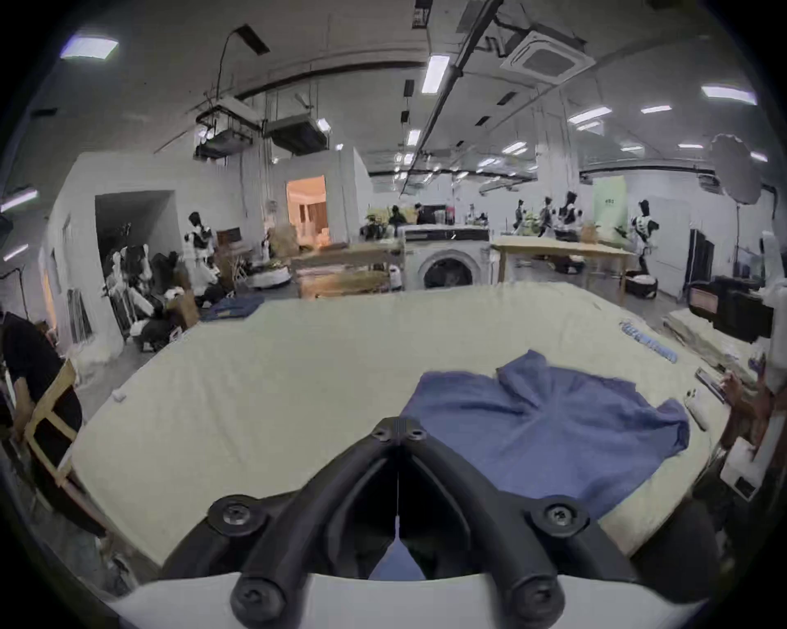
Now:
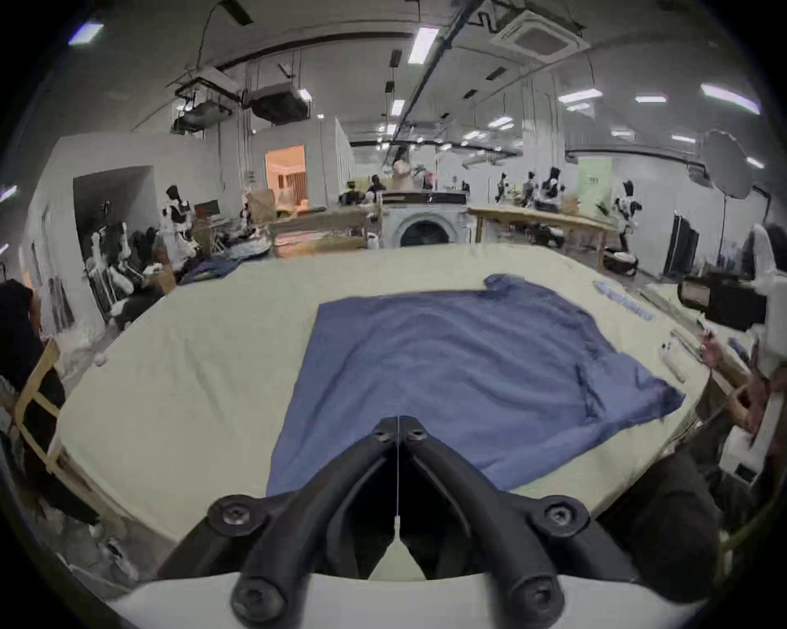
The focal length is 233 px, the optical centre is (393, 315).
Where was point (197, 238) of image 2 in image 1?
[219, 264]
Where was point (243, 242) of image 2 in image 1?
[265, 271]
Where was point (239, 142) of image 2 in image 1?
[260, 171]
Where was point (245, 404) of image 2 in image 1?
[275, 476]
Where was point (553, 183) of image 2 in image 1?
[571, 208]
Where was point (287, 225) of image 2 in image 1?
[309, 260]
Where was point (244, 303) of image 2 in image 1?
[268, 353]
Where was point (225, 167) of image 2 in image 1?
[247, 195]
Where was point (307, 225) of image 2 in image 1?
[329, 259]
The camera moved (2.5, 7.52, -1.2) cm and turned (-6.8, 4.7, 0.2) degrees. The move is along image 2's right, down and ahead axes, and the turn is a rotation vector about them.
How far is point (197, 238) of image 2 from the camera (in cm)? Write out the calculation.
Same point in image 1: (219, 264)
Lens distortion: too large to triangulate
Depth: about 318.3 cm
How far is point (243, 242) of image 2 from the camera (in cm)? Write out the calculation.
Same point in image 1: (265, 271)
Lens distortion: too large to triangulate
Depth: about 323.0 cm
